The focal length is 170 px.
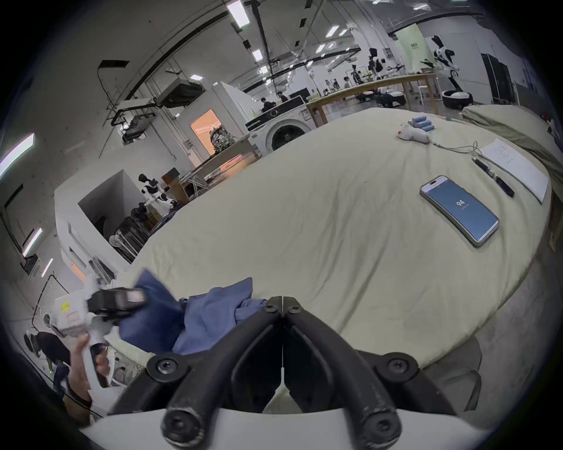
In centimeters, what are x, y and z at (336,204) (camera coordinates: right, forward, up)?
(11.4, 33.1, 4.3)

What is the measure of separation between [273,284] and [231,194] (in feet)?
1.92

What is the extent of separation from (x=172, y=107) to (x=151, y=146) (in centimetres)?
165.4

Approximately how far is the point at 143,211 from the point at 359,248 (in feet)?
17.68

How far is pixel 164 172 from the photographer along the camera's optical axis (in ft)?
16.04

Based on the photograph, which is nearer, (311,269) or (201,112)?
(311,269)

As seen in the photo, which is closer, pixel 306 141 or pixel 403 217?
pixel 403 217

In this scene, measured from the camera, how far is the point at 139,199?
13.083 ft

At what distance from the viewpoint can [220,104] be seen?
4.86 meters

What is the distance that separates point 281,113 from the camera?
1.28 m

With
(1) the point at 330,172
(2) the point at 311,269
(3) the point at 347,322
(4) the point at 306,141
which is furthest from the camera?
(4) the point at 306,141

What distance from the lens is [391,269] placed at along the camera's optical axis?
0.596 feet

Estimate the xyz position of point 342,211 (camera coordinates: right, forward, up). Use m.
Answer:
(0.118, 0.308, 0.027)

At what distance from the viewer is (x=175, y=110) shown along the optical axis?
4706 mm

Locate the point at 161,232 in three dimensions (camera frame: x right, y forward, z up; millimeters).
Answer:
(-878, 1015, -52)

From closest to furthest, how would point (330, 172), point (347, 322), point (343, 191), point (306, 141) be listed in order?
1. point (347, 322)
2. point (343, 191)
3. point (330, 172)
4. point (306, 141)

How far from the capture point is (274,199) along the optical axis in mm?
488

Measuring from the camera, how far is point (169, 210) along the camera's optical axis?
3.53m

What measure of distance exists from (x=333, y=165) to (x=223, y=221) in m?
0.40

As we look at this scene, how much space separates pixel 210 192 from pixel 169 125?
6199 millimetres

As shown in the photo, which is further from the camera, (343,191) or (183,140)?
(183,140)

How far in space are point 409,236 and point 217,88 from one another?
709.5 centimetres

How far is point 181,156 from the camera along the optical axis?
17.178ft
